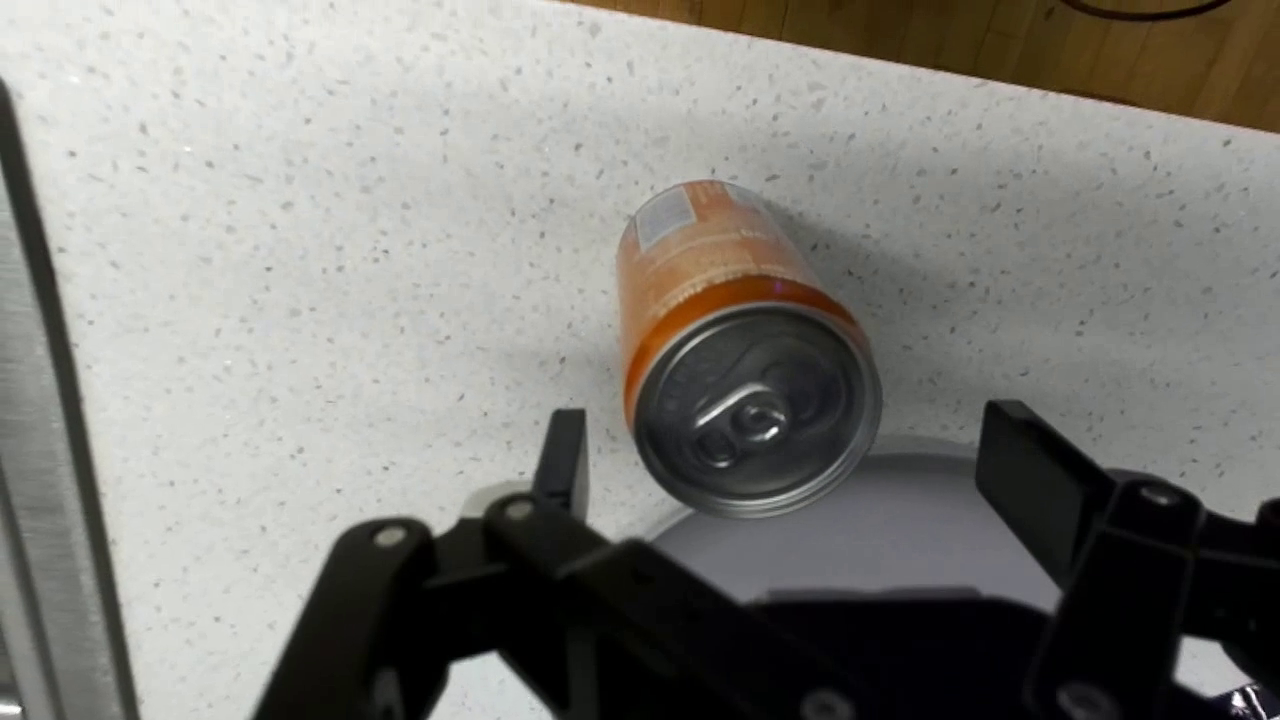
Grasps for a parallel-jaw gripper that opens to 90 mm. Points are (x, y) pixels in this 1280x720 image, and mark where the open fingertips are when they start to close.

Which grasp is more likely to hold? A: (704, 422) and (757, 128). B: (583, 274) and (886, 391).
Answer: B

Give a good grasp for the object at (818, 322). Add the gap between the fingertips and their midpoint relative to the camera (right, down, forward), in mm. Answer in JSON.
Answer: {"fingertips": [[592, 405], [882, 296]], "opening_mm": 77, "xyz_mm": [22, 0, 183]}

